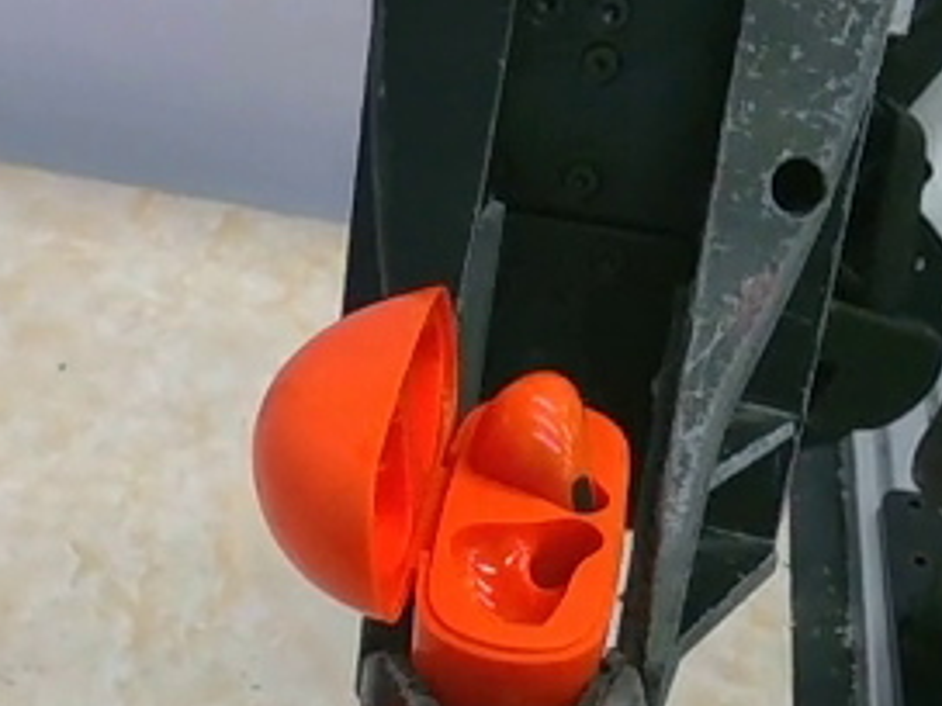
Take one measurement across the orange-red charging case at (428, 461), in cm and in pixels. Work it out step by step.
Actual span ≈ 4.4 cm
Edges: (323, 334), (596, 665)
Span in the image = √((596 − 323)² + (665 − 334)²) = 429 px
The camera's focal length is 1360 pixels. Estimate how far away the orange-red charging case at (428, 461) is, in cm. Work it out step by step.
Depth = focal length × actual span ÷ span in the image = 1360 × 4.4 ÷ 429 = 13.9 cm
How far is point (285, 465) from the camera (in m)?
0.14
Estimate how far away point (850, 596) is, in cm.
61.8
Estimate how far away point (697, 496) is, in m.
0.17
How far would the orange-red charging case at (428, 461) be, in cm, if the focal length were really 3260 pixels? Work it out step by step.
Depth = focal length × actual span ÷ span in the image = 3260 × 4.4 ÷ 429 = 33.4 cm
